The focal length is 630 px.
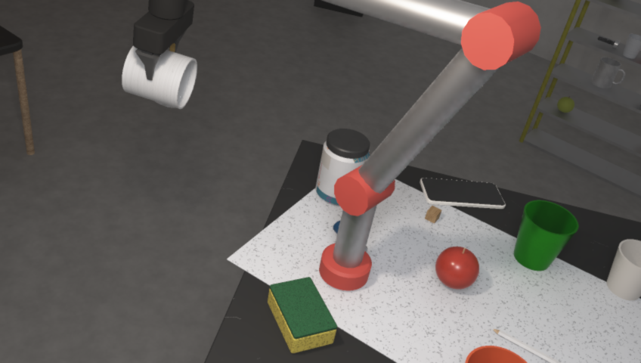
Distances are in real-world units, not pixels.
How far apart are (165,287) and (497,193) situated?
1165 mm

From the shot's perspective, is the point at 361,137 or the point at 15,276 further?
the point at 15,276

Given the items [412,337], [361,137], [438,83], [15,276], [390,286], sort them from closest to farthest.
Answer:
[438,83] < [412,337] < [390,286] < [361,137] < [15,276]

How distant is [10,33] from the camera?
218.7cm

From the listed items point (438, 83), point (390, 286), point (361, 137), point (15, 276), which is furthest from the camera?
point (15, 276)

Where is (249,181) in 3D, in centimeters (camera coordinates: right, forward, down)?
(-27.8, 249.1, -0.1)

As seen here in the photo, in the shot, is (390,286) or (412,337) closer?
(412,337)

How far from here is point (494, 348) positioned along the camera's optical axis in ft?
2.623

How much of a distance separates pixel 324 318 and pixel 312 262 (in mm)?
150

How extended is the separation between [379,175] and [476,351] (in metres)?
0.253

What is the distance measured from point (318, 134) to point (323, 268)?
1.922 meters

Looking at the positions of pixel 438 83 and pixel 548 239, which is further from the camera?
pixel 548 239

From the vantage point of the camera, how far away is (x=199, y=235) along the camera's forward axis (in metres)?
2.195

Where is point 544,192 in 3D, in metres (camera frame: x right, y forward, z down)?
(0.976, 2.757, 0.048)

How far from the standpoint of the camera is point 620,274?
1022 mm

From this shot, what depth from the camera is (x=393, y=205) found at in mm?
1148

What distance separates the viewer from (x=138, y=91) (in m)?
1.088

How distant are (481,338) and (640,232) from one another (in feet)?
1.592

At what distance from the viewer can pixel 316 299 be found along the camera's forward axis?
0.883 meters

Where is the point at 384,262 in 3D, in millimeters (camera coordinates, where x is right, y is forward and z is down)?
(103, 1020, 131)

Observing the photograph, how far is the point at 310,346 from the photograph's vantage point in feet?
2.795

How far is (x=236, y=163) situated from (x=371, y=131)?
0.702 m

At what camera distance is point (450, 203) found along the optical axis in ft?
3.839
